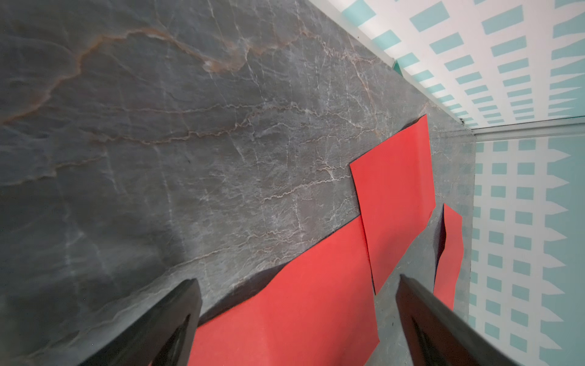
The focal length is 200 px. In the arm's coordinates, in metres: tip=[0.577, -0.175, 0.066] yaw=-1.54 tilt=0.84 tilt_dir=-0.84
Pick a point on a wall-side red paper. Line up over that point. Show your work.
Wall-side red paper: pixel (393, 170)
Where the gripper would land: (249, 264)
Gap right in the image ≈ 0.183 m
Gap up in the image ≈ 0.062 m
Image right, in the arm's axes = (cos(yaw), sin(yaw)) = (cos(-1.54), sin(-1.54)) = (0.031, -1.000)
Image up, in the arm's axes = (-sin(yaw), cos(yaw)) = (1.000, 0.031)
Move = gap right · image right + gap up · image up = 0.183 · (0.031, -1.000) + 0.062 · (1.000, 0.031) = (0.068, -0.181) m
New position = tip + move = (0.577, -0.175) + (0.068, -0.181) = (0.645, -0.356) m
Distance to move = √(0.068² + (-0.181)²) = 0.193 m
Lined up before moving (within 0.02 m)? 0.193 ≥ 0.02, so no
